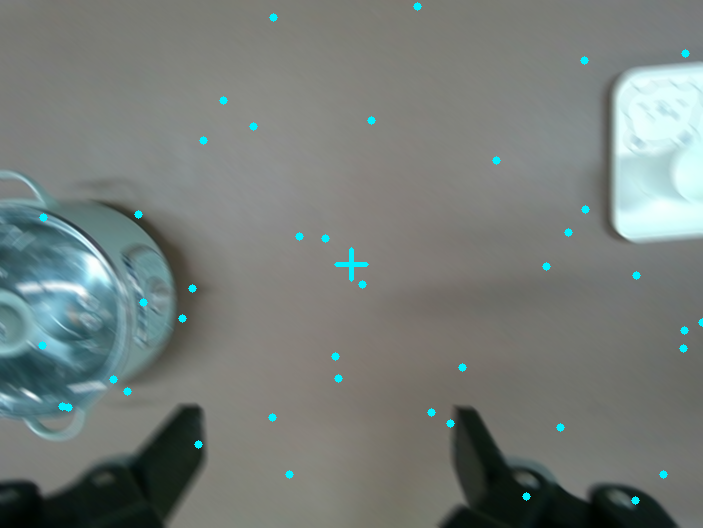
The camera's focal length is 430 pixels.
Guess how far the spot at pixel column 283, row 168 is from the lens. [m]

0.572

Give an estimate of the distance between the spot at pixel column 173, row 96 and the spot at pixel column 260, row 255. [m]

0.239

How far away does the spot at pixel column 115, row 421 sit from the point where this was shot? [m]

0.624

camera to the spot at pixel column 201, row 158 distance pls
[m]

0.570

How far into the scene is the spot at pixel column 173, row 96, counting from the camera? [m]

0.559

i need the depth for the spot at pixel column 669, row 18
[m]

0.545

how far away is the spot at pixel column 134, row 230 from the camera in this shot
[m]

0.541

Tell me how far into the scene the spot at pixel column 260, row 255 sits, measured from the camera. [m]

0.588

